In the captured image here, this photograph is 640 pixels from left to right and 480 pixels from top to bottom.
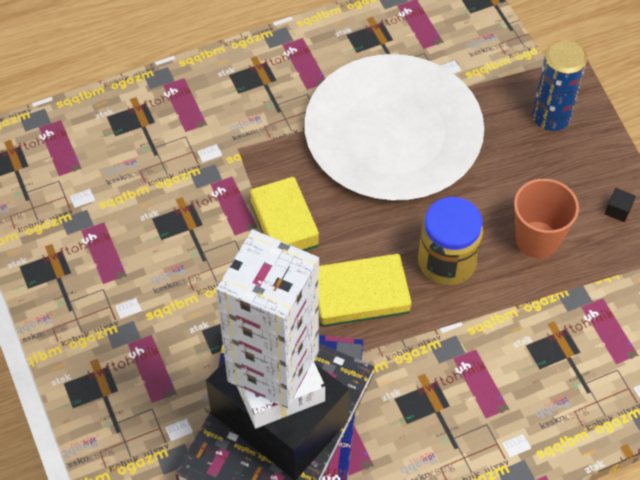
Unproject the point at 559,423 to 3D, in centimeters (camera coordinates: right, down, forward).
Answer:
(28.3, 21.6, 161.8)

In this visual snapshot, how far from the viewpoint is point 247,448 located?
1.547 metres

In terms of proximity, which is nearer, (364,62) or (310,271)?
(310,271)

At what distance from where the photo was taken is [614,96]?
2958 millimetres

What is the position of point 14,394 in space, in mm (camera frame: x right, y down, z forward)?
(-577, 292, 2590)

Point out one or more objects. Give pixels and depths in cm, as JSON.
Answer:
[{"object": "cup", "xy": [543, 213], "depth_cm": 174.4}, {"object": "can", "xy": [559, 85], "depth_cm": 174.8}]

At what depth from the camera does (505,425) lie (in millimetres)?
1617

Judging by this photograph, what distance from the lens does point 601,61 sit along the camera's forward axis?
300.8 centimetres

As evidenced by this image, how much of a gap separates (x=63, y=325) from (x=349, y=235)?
0.376m

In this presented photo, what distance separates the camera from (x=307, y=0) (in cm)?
309.6

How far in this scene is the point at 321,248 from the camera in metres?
1.741

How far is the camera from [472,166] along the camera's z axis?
5.930 feet

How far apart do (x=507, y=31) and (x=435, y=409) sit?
0.592m

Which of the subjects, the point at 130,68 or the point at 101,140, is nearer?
the point at 101,140

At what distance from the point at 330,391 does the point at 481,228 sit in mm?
311

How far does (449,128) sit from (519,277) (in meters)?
0.238

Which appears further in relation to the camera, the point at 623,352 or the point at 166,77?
the point at 166,77

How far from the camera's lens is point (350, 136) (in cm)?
182.7
